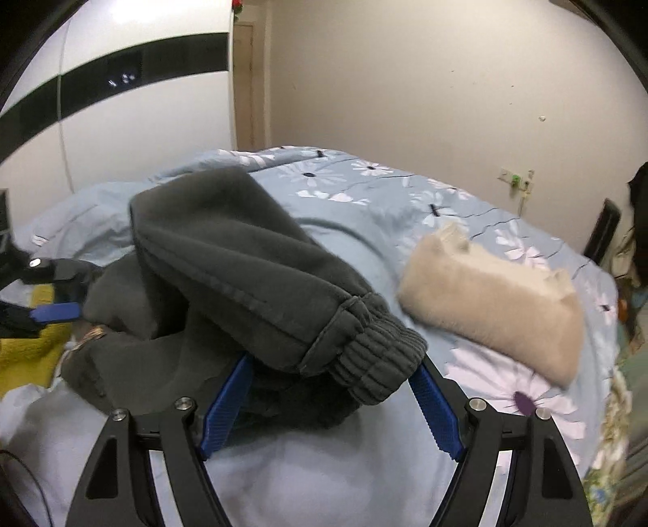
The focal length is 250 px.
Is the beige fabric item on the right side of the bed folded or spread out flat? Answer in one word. Folded
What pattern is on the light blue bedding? Large flowers
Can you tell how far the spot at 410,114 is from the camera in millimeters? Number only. 1465
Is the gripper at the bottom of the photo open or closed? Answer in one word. Open
